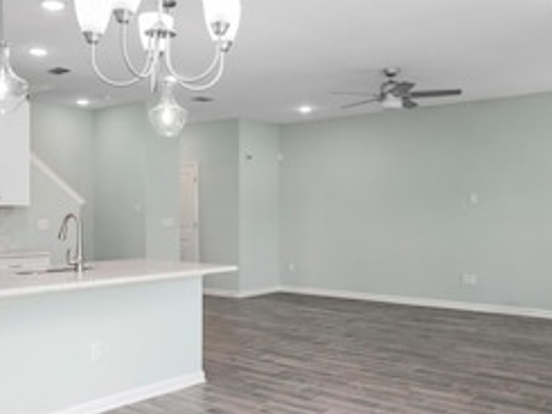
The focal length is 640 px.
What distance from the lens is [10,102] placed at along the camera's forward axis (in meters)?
3.46

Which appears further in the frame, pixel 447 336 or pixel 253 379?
pixel 447 336

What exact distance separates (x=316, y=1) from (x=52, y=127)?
4951mm

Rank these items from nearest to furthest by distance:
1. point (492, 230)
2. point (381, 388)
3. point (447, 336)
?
point (381, 388)
point (447, 336)
point (492, 230)

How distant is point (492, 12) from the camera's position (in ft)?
15.9

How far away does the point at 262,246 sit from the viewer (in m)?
10.1

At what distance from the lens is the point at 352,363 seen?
18.2 ft

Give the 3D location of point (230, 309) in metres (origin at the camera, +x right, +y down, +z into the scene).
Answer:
(-0.64, 1.39, 8.46)

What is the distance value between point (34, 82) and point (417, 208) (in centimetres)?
523

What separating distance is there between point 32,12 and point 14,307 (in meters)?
2.21

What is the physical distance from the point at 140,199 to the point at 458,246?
4.26 m

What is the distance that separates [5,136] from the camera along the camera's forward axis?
6061 mm

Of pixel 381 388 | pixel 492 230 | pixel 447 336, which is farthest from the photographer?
pixel 492 230

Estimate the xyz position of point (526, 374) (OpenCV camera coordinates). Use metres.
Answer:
(1.99, 1.37, 5.29)

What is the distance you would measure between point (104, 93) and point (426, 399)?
5068 mm

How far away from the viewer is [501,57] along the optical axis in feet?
20.4

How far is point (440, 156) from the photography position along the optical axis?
8.78m

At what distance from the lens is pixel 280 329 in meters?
7.10

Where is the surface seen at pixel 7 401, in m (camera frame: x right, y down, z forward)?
(-1.56, 1.13, 3.53)

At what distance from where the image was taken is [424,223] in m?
8.89

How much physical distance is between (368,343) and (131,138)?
13.8 feet

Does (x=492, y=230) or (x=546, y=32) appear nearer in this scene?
(x=546, y=32)
